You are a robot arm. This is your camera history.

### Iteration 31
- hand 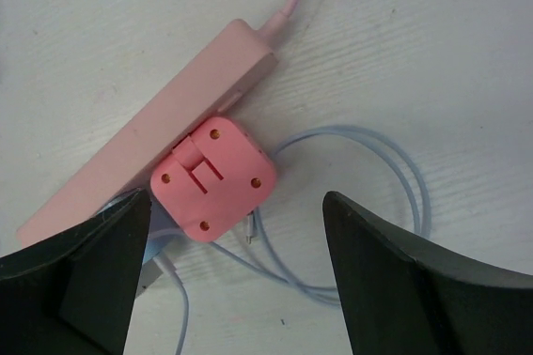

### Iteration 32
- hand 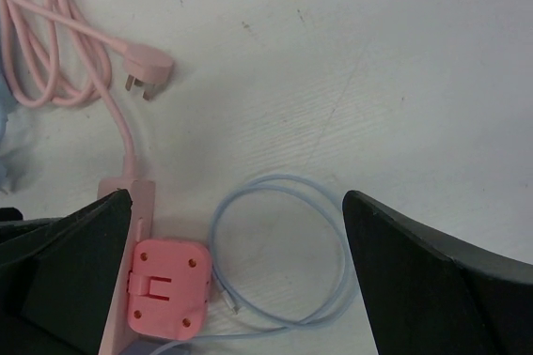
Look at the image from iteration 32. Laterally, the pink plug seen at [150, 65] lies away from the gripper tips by 6.4 centimetres left.
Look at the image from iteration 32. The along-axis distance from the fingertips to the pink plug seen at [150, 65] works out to 14.4 centimetres.
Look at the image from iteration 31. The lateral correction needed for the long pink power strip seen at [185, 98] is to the left.
